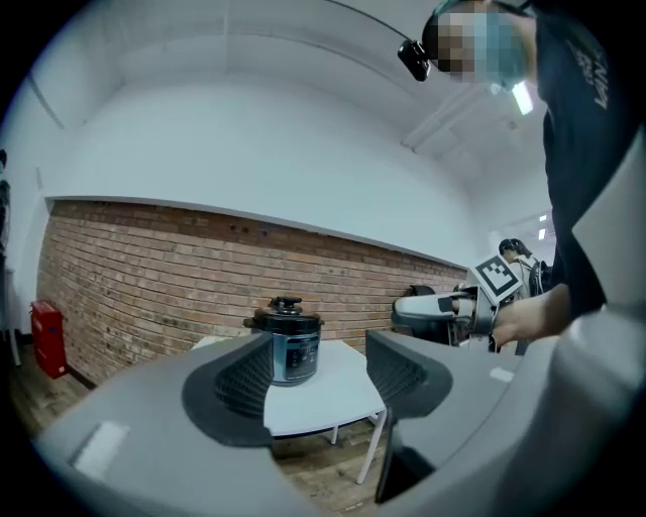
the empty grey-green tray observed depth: not found
pixel of the cooker: column 288, row 349
est. distance the spot at column 415, row 185 to the spot at column 241, row 225: 164.4 cm
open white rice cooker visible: no
